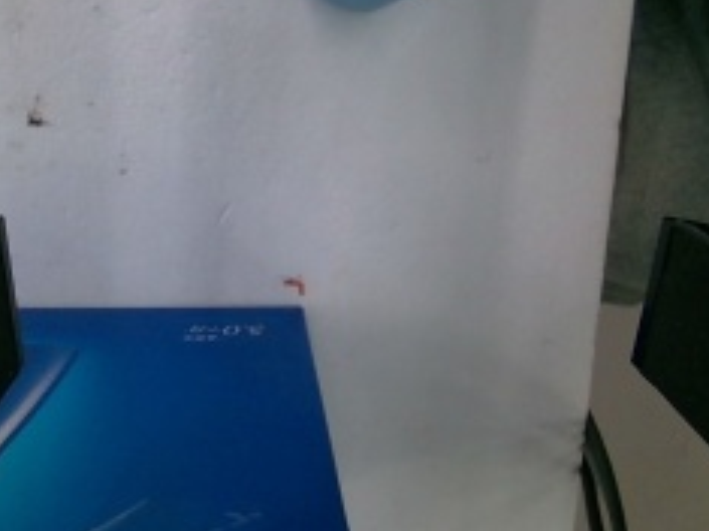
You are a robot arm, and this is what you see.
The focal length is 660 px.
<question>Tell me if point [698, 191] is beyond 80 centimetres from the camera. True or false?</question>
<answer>false</answer>
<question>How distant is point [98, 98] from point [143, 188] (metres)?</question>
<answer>approximately 0.043 metres</answer>
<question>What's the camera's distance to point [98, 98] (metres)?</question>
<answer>approximately 0.264 metres</answer>
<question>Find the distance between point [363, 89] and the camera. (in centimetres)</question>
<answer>approximately 28.2 centimetres</answer>
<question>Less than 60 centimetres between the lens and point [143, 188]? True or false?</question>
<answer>true</answer>
